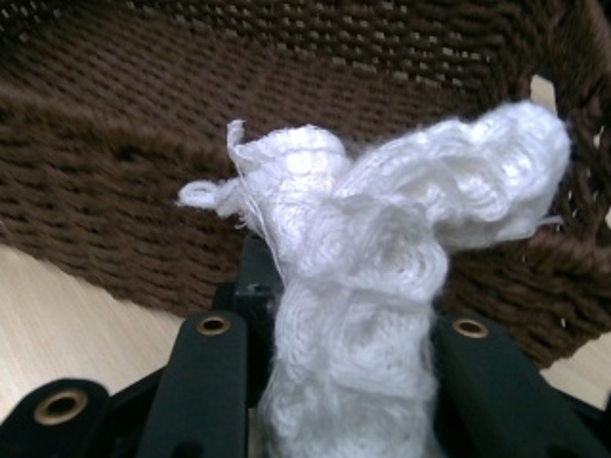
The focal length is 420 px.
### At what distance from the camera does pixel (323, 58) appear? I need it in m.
0.360 m

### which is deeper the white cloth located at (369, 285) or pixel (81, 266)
pixel (81, 266)

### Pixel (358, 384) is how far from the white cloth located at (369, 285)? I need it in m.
0.015 m

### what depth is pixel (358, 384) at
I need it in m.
0.062 m

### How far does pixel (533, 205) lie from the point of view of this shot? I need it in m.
0.076 m

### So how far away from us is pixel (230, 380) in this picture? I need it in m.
0.059 m

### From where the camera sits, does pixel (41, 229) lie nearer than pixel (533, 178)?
nope

